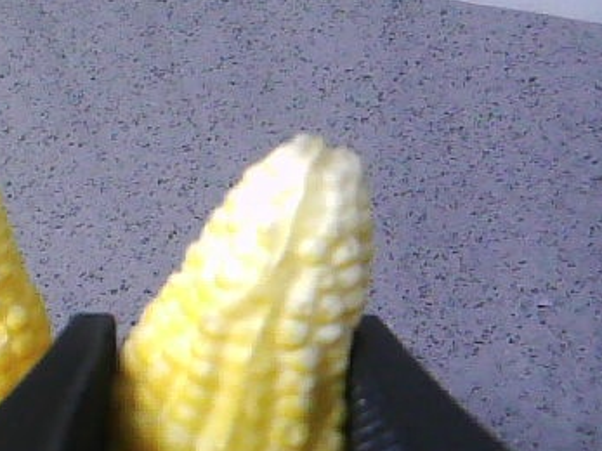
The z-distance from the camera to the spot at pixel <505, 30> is 446 mm.
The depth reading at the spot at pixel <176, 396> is 96 mm.
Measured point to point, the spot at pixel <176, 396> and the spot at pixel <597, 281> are 290 mm apart.
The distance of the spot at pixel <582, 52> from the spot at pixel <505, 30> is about 40 mm.
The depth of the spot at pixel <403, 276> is 372 mm.
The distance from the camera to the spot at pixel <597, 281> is 356 mm.
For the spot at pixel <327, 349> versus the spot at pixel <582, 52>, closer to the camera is the spot at pixel <327, 349>.
